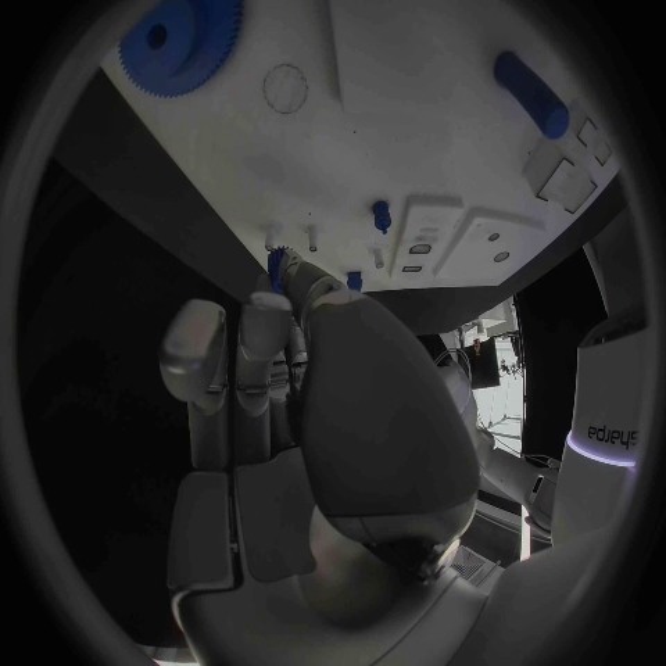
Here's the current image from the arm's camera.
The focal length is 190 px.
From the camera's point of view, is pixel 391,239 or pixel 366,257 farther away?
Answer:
pixel 366,257
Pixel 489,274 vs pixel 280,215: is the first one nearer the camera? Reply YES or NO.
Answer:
NO
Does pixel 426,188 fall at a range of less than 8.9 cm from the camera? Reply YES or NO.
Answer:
NO
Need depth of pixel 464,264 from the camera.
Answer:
approx. 19.9 cm
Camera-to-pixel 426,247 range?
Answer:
approx. 17.6 cm
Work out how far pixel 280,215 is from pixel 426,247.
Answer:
approx. 14.9 cm
